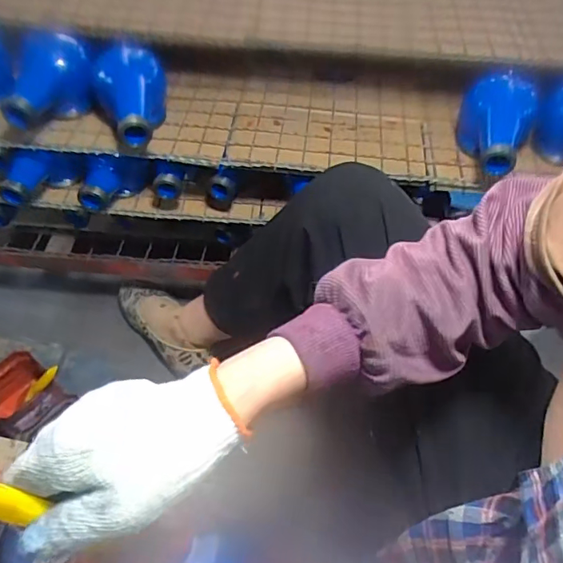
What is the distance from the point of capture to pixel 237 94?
2.421 feet

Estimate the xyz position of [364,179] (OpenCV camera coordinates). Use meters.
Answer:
(0.080, -0.098, 0.480)

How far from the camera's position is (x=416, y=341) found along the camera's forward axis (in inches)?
12.61

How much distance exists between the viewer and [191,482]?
26.0cm

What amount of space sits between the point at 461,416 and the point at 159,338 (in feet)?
1.570

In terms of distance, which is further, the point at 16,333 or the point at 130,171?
the point at 16,333

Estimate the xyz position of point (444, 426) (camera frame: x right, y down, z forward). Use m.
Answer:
(0.136, 0.121, 0.415)

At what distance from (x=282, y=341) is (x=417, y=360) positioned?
9.6cm

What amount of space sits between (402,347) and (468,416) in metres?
0.143

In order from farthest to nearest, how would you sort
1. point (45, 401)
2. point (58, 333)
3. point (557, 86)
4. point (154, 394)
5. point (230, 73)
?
point (58, 333)
point (230, 73)
point (45, 401)
point (557, 86)
point (154, 394)

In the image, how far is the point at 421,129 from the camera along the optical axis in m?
0.703

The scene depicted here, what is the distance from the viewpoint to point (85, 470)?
0.253 meters

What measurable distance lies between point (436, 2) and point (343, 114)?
0.618ft

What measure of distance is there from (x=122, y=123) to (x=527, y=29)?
1.784 feet

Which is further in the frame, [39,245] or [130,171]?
[39,245]

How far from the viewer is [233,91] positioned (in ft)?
2.428

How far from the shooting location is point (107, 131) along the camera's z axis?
661mm

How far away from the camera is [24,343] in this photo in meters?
0.800

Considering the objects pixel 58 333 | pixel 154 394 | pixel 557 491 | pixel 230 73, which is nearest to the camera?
pixel 557 491

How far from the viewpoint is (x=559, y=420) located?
11.71 inches

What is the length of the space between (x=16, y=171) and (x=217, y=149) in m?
0.296

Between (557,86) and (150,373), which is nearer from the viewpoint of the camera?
(557,86)

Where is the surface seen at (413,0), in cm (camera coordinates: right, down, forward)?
(17.6, -37.6, 66.7)
